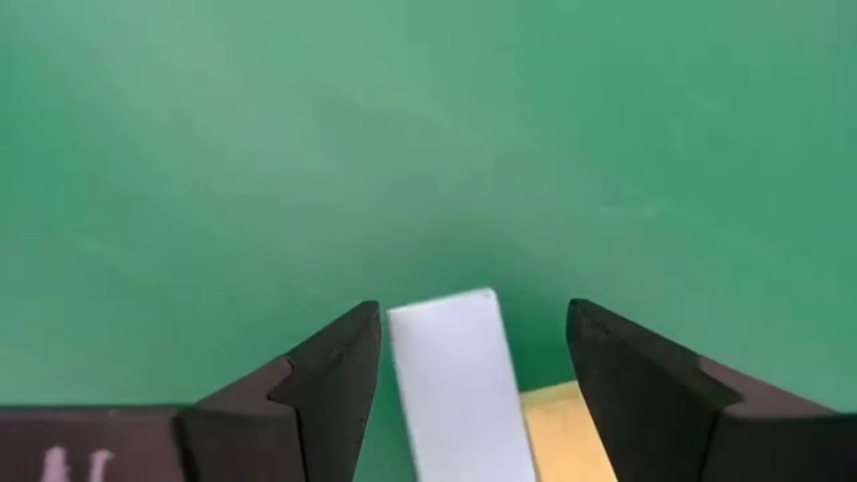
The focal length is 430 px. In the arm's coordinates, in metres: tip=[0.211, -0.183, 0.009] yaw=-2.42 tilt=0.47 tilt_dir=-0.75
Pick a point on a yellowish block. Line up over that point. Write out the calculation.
Yellowish block: pixel (569, 429)
Spot straight below the gripper: (472, 317)
Error right in the picture ≈ 0.025 m
Error up in the picture ≈ -0.027 m
Picture right, in the arm's axes = (cos(yaw), sin(yaw)) = (cos(-2.42), sin(-2.42)) = (-0.751, -0.661)
Picture up, in the arm's axes = (-sin(yaw), cos(yaw)) = (0.661, -0.751)
Move = error right × picture right + error up × picture up = 0.025 × (-0.751, -0.661) + (-0.027) × (0.661, -0.751) = (-0.037, 0.004) m
Goal = tip + move = (0.211, -0.183) + (-0.037, 0.004) = (0.174, -0.179) m
Length of the move = √((-0.037)² + 0.004²) = 0.037 m
Lined up already (within 0.02 m)? 0.037 ≥ 0.02, so no
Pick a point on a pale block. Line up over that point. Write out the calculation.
Pale block: pixel (449, 375)
Spot straight below the gripper: (472, 317)
Error right in the picture ≈ -0.005 m
Error up in the picture ≈ -0.015 m
Picture right, in the arm's axes = (cos(yaw), sin(yaw)) = (cos(-2.42), sin(-2.42)) = (-0.751, -0.661)
Picture up, in the arm's axes = (-sin(yaw), cos(yaw)) = (0.661, -0.751)
Move = error right × picture right + error up × picture up = -0.005 × (-0.751, -0.661) + (-0.015) × (0.661, -0.751) = (-0.006, 0.015) m
Goal = tip + move = (0.211, -0.183) + (-0.006, 0.015) = (0.205, -0.168) m
Length of the move = √((-0.006)² + 0.015²) = 0.016 m
Lined up already (within 0.02 m)? 0.016 < 0.02, so yes
